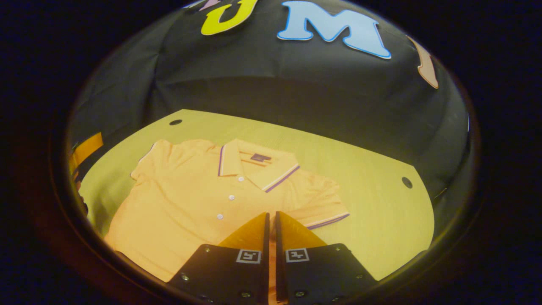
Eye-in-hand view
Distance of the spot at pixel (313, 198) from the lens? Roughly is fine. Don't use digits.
Twenty centimetres
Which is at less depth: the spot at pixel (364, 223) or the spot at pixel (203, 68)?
The spot at pixel (364, 223)
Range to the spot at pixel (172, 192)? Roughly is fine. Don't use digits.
Seventeen centimetres
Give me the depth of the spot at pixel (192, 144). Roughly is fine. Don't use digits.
Twenty-eight centimetres
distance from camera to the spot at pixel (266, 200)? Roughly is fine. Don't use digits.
Twenty centimetres
